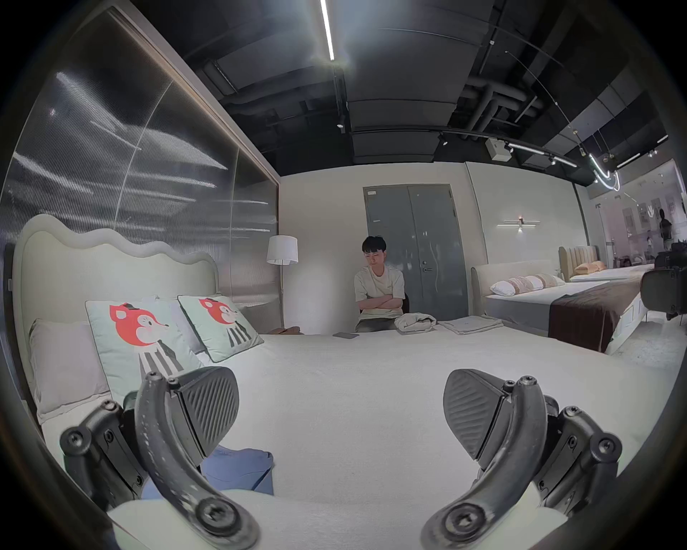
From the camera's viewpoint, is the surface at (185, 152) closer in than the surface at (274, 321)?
Yes
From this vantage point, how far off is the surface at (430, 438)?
Roughly 0.3 m
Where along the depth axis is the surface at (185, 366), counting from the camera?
Roughly 0.5 m
